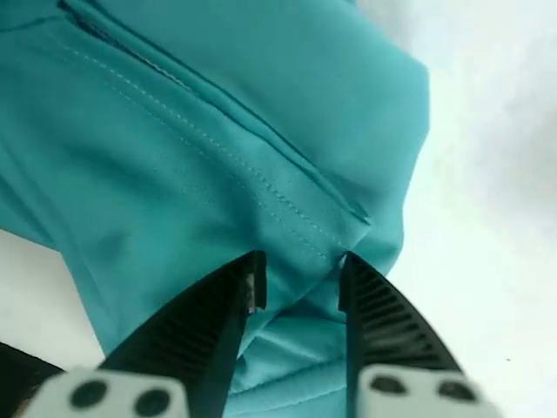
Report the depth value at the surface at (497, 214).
13.4 cm

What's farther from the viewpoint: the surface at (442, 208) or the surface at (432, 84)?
the surface at (442, 208)

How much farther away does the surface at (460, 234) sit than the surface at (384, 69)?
3.5 cm

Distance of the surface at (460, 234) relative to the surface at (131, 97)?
12.0 cm

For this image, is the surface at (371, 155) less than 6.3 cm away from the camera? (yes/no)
no

